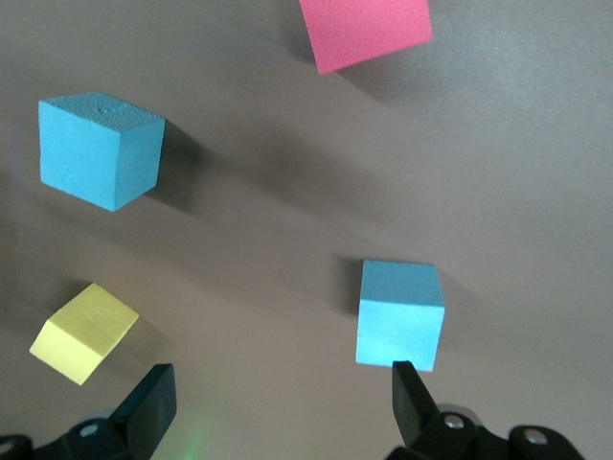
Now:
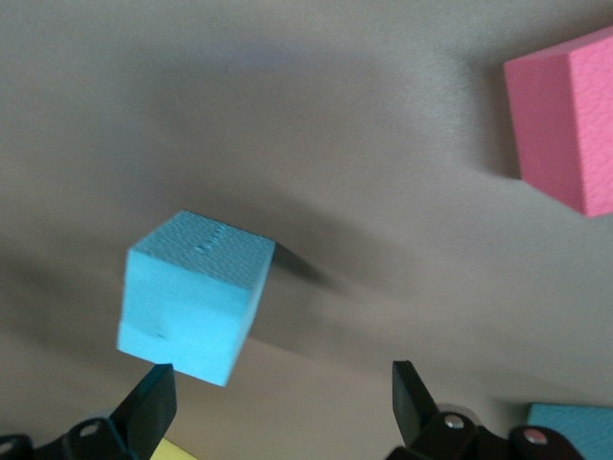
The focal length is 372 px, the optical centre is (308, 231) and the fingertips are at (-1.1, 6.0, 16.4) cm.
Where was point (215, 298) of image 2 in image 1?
[100, 138]
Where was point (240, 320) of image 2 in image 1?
[118, 156]
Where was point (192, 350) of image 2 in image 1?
[89, 180]
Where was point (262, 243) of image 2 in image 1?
[152, 117]
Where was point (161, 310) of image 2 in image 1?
[65, 149]
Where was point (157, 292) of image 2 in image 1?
[61, 134]
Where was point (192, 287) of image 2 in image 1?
[83, 130]
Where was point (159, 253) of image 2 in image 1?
[61, 105]
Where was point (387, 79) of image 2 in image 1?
out of view
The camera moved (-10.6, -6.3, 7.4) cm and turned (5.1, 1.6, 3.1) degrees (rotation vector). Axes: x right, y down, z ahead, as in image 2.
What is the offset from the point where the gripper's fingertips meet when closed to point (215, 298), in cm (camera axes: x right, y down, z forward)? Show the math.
Match in image 1: (100, 138)
Lens distortion: small
Without the rotation = (100, 138) rotated by (-5.1, -1.6, -3.1) degrees = (86, 183)
Disparity in x = 86 − 215 = -129 px
Pixels from centre = 86 − 308 = -222 px
Depth = (focal length × move right − pixels from centre × move ahead) / disparity = (372 × (-10.6) − (-222) × 7.4) / (-129) = (-3943.2 − (-1642.8)) / (-129) = -2300.4 / (-129) = 17.8 cm
Right of the camera = (x − centre x) × depth / focal length = (215 − 308) × 17.8 / 372 = -4.5 cm
Down from the camera = (y − centre y) × depth / focal length = (298 − 231) × 17.8 / 372 = 3.2 cm
Offset = (right, down, depth) − fingertips = (-4.5, 3.2, 17.8) − (-1.1, 6.0, 16.4) = (-3.4, -2.8, 1.4) cm
Would the fingertips close on that exact spot? no
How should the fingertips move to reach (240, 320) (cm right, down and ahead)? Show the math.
Match in image 1: (118, 156)
Lens distortion: small
Without the rotation = (118, 156) rotated by (-5.1, -1.6, -3.1) degrees = (104, 200)
Disparity in x = 104 − 240 = -136 px
Pixels from centre = 104 − 308 = -204 px
Depth = (focal length × move right − pixels from centre × move ahead) / disparity = (372 × (-10.6) − (-204) × 7.4) / (-136) = (-3943.2 − (-1509.6)) / (-136) = -2433.6 / (-136) = 17.9 cm
Right of the camera = (x − centre x) × depth / focal length = (240 − 308) × 17.9 / 372 = -3.3 cm
Down from the camera = (y − centre y) × depth / focal length = (320 − 231) × 17.9 / 372 = 4.3 cm
Offset = (right, down, depth) − fingertips = (-3.3, 4.3, 17.9) − (-1.1, 6.0, 16.4) = (-2.2, -1.7, 1.5) cm
Would the fingertips close on that exact spot? no
